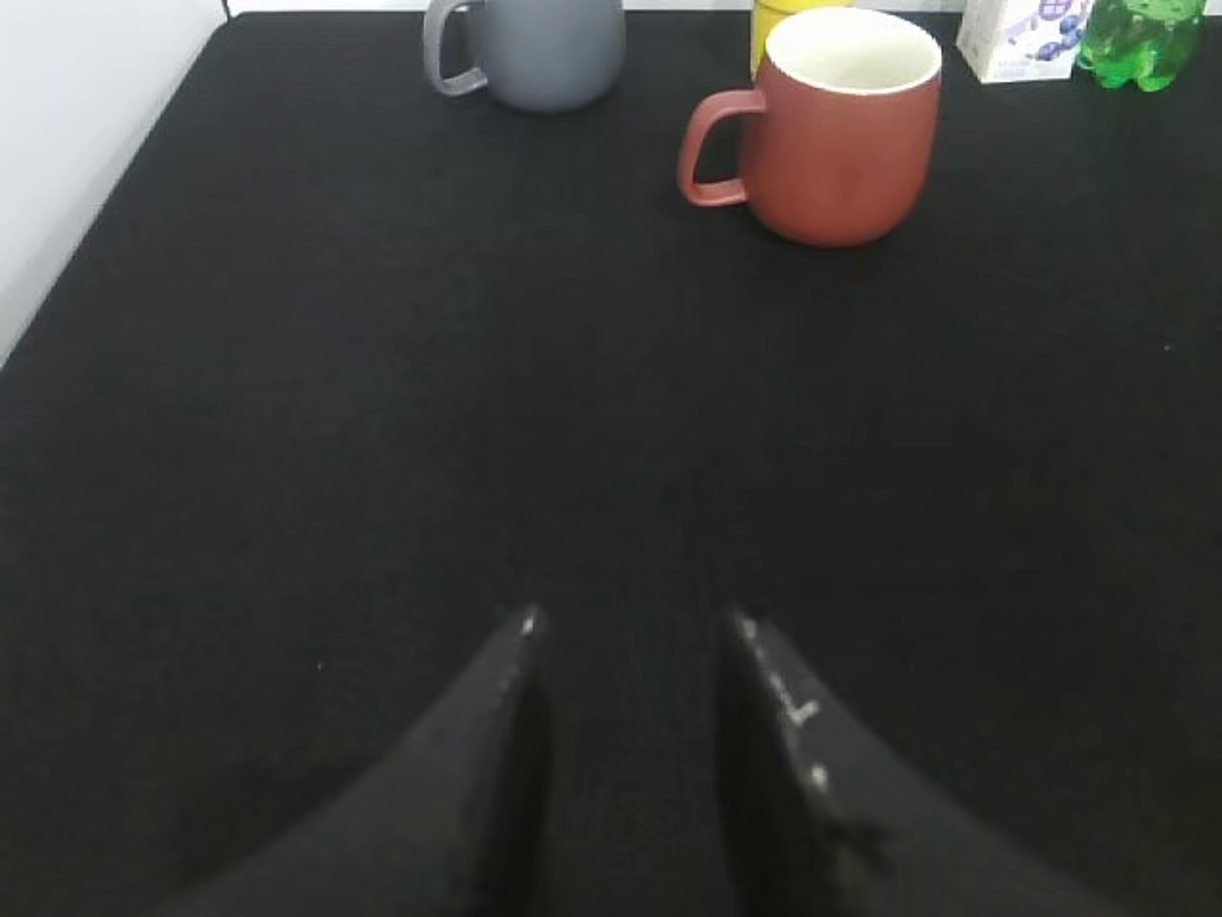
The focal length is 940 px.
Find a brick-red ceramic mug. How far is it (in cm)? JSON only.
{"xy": [841, 125], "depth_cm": 40.0}
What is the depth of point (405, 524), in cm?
33.5
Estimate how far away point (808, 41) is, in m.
0.44
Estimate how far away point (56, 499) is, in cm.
34.5
